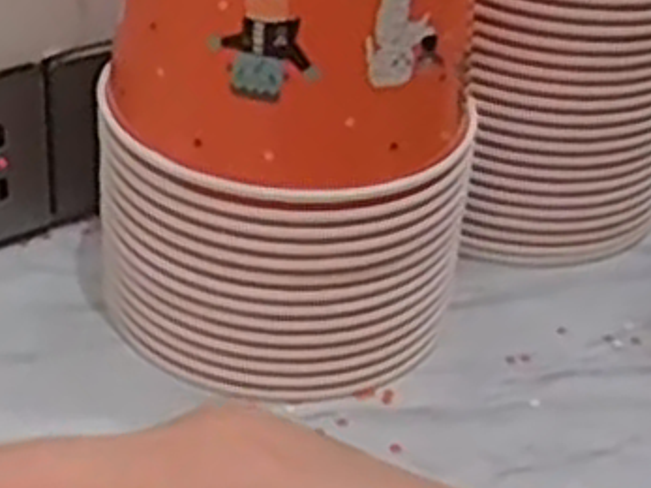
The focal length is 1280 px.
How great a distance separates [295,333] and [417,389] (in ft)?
0.21

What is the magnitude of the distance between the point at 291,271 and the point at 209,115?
0.08 meters

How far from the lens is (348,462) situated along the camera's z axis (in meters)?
0.22

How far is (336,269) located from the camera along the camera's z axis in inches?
20.96

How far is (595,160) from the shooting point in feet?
2.09

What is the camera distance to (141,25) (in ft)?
1.65

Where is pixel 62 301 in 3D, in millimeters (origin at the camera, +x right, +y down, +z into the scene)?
(-125, 27, 602)

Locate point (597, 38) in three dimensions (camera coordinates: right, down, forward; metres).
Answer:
(0.124, -0.094, 0.590)

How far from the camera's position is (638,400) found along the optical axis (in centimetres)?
58.1

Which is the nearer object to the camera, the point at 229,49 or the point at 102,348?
the point at 229,49

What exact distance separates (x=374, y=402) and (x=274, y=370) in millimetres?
46

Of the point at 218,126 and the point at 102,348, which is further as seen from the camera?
the point at 102,348

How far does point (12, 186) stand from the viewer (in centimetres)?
61.4

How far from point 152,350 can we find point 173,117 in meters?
0.12

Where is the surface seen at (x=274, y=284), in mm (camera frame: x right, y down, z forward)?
(-21, 17, 536)

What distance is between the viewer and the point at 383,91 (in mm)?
490

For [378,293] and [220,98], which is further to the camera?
[378,293]

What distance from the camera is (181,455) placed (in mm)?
206

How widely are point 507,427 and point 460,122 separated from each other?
5.20 inches

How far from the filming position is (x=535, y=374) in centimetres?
58.6

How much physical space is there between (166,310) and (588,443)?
18.8 centimetres
